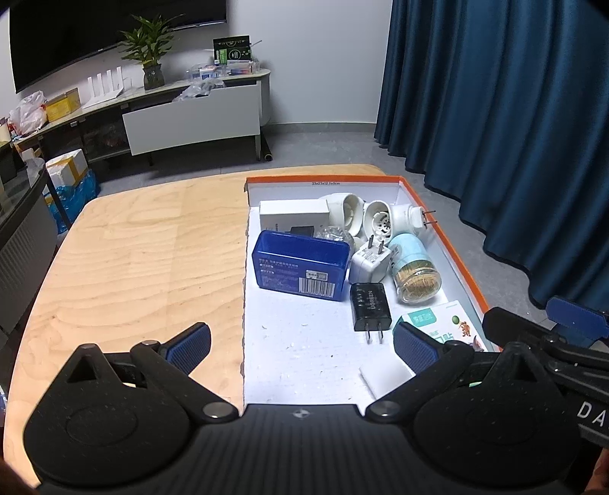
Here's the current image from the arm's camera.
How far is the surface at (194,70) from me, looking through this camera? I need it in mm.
1043 mm.
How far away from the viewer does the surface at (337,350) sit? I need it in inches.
10.1 in.
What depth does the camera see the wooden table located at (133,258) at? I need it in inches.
12.3 in.
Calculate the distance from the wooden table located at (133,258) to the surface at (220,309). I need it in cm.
14.9 cm.
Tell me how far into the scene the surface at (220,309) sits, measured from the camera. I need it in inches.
10.5 in.
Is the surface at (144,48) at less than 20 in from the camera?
No.
